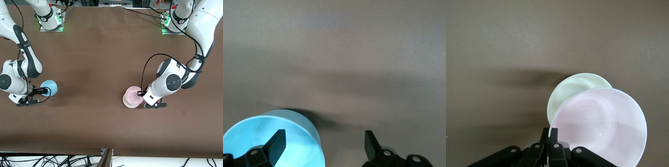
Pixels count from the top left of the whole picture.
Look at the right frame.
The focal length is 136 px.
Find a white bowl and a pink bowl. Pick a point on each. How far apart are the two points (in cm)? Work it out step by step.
White bowl: at (575, 87), depth ≈ 24.8 cm
Pink bowl: at (603, 121), depth ≈ 19.6 cm
Gap across the image ≈ 5.9 cm
Depth gap = 24.8 - 19.6 = 5.2 cm
Distance = √(gap across the image² + depth gap²) = √(5.9² + 5.2²) = 7.9 cm
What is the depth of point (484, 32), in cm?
21.2
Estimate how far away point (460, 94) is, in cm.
22.4
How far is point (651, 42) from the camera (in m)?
0.27
